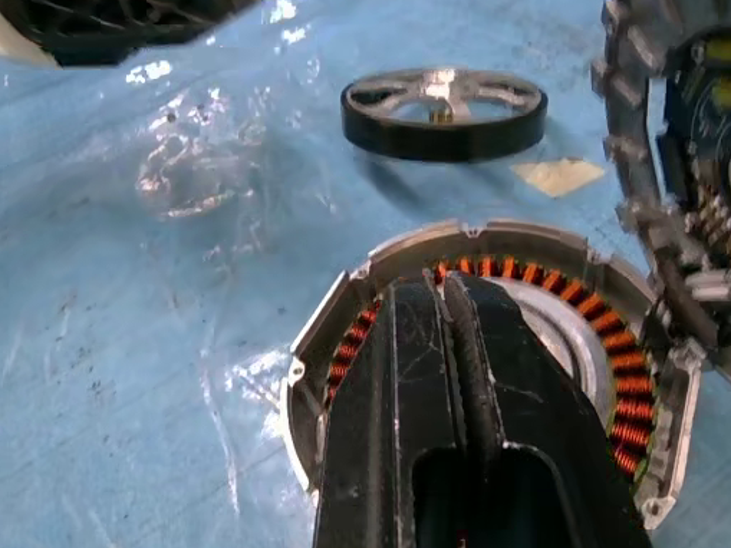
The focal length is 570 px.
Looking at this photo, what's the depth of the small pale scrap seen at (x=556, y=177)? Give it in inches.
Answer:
8.6
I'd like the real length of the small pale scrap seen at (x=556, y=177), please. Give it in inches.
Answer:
1.2
